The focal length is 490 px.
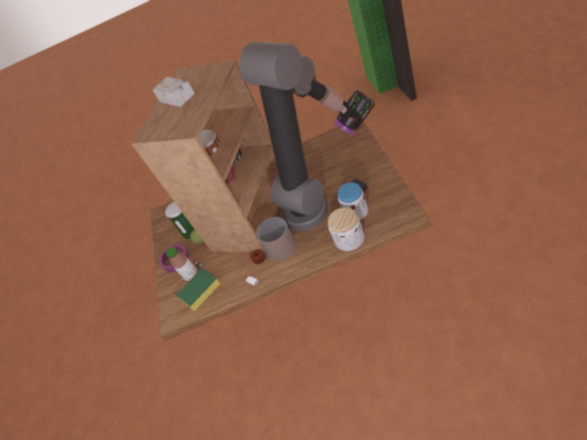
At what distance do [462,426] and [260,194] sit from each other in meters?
1.016

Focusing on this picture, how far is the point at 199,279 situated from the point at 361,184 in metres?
0.553

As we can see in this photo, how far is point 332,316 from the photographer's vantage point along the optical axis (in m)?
2.030

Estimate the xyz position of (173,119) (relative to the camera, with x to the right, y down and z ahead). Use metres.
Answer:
(-0.295, -0.248, 1.198)

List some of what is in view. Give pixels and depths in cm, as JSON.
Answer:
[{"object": "jar", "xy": [345, 229], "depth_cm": 127.7}, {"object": "mug", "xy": [273, 232], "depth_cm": 143.9}, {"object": "bottle", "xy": [181, 264], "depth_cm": 139.0}]

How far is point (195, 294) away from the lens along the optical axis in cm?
138.1

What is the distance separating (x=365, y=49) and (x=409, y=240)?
1203 mm

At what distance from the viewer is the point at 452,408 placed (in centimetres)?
165.7

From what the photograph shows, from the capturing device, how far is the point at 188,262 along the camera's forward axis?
1416 millimetres

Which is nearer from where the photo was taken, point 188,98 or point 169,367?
point 188,98

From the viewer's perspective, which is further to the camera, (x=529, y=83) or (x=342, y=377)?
(x=529, y=83)

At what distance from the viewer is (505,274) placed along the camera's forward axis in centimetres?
190.4

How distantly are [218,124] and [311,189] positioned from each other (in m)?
0.326

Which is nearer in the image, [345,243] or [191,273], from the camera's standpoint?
[345,243]

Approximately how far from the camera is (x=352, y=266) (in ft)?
7.075

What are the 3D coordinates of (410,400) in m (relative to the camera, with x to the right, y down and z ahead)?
(0.413, 0.635, 1.718)

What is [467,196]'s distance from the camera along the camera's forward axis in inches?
86.74

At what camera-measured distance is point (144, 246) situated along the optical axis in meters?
2.677
